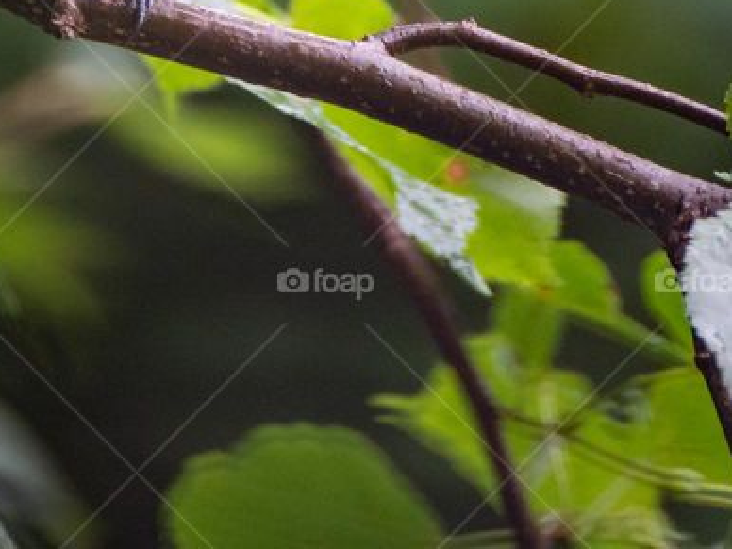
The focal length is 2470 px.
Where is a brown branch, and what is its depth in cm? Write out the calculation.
Location: (548, 66)
Edges: (374, 36), (725, 119)
Size in the image = √((725 − 374)² + (119 − 36)²) = 361 px
Physical size ≈ 9.2 cm
Distance from the camera = focal length × physical size ÷ size in the image = 2470 × 9.2 ÷ 361 = 62.9 cm
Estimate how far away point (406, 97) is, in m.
0.65
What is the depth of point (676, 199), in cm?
63.4
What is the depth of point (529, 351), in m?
0.77
